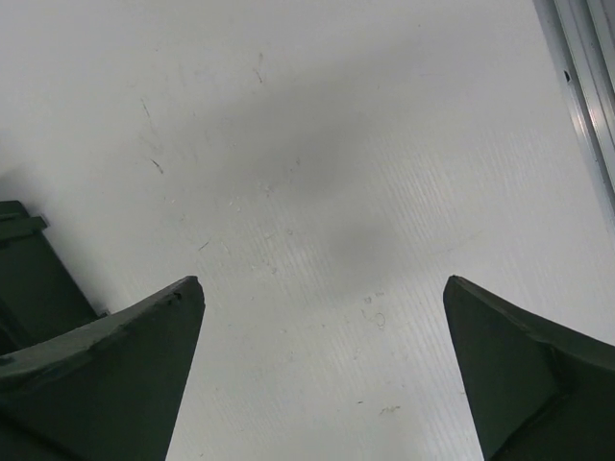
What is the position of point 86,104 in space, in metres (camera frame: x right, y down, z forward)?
(-0.164, -0.094, 0.317)

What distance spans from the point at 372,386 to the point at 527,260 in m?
0.15

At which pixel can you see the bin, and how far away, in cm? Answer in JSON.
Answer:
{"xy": [2, 260], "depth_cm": 28.0}

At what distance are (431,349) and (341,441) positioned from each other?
107mm

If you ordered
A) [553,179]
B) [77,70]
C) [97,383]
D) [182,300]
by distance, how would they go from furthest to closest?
[77,70] > [553,179] > [182,300] > [97,383]

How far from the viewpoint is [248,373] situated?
33.5 cm

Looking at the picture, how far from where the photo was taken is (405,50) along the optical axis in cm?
28.9

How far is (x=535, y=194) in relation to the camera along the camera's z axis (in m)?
0.29

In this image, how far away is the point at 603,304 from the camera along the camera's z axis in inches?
11.84

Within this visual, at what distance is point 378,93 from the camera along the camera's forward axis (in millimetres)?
295

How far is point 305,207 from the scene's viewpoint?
31.2 cm

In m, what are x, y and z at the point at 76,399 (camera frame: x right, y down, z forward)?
(-0.042, 0.031, 0.076)

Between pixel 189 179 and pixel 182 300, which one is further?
pixel 189 179

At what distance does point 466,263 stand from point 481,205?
4.5 cm

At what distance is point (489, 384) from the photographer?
0.11 meters

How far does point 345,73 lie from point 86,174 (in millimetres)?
210

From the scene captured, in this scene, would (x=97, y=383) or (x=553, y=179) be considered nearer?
(x=97, y=383)

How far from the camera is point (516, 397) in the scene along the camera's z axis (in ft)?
0.30
